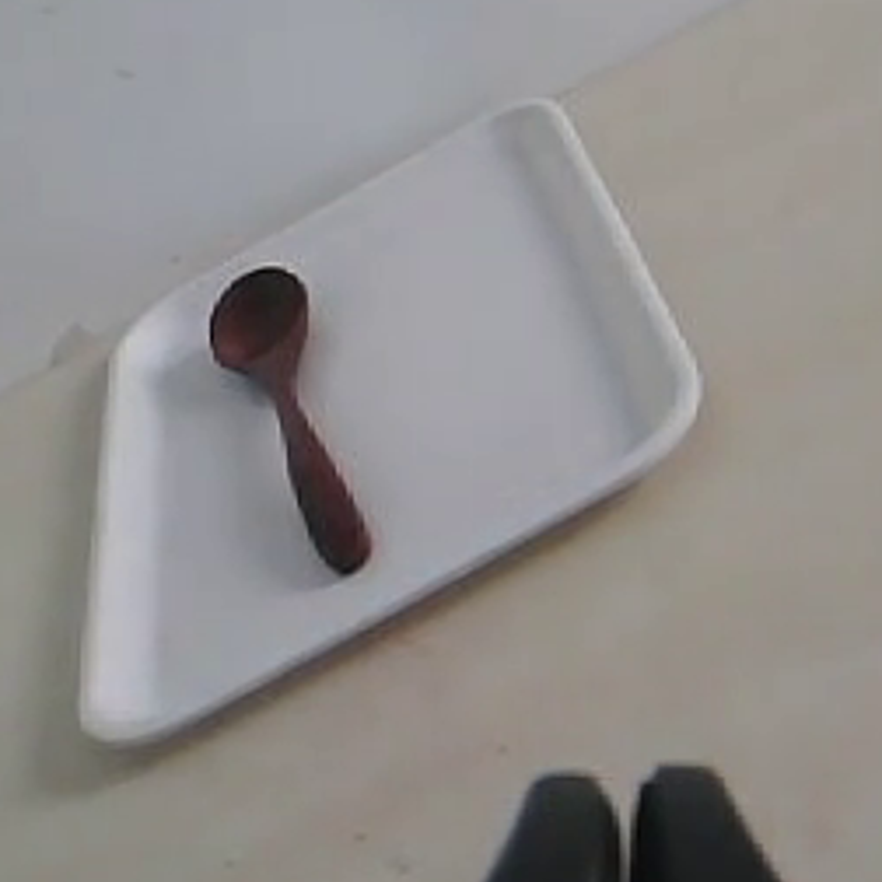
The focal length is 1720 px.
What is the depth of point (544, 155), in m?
0.630
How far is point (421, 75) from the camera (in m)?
0.660
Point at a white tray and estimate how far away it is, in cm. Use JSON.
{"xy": [495, 376], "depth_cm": 53.5}
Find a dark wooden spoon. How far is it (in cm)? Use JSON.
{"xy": [264, 306], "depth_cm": 61.6}
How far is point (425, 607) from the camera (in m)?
0.465
